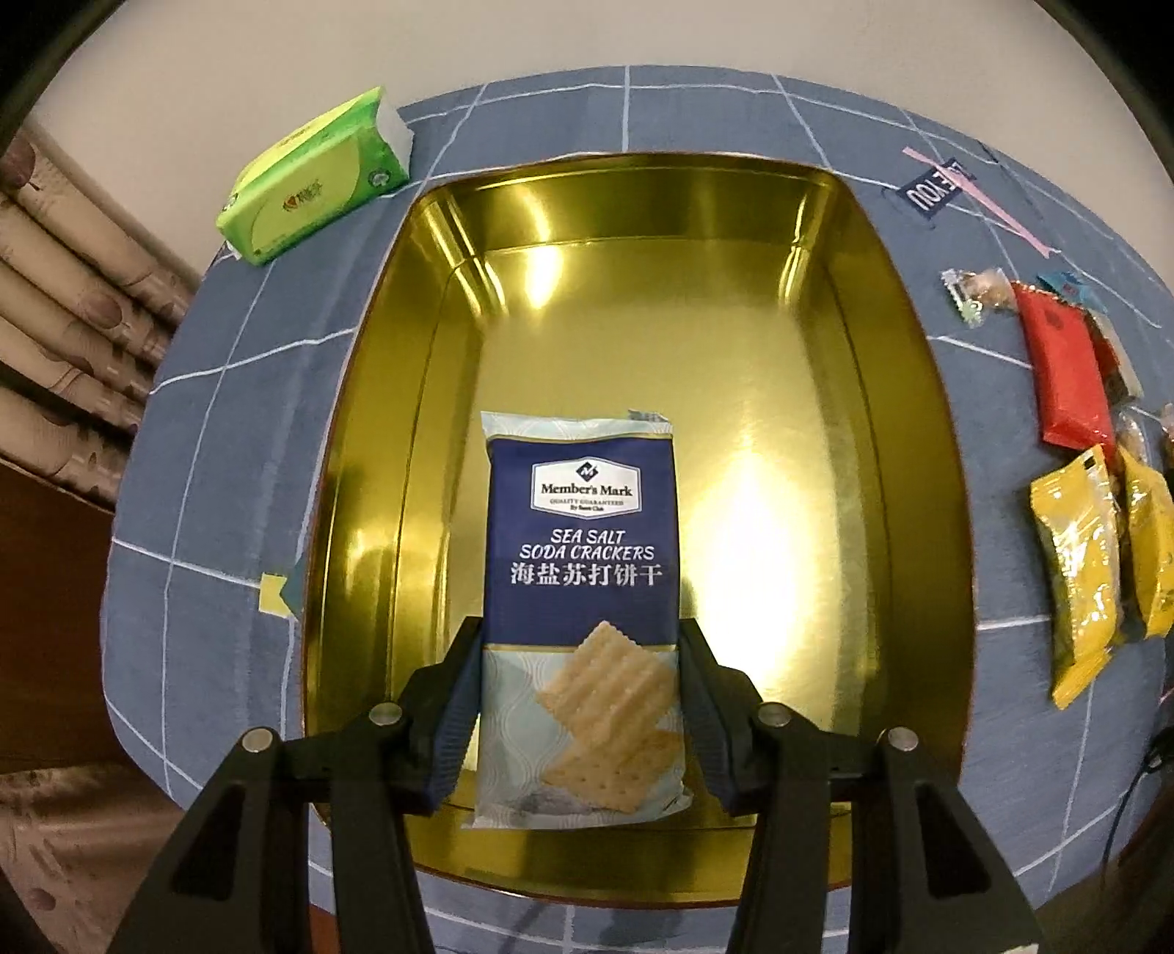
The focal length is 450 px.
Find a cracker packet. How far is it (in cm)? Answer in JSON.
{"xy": [580, 743], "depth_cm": 9.9}
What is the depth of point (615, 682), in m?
0.10
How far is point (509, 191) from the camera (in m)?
0.15
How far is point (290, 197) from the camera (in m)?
0.20
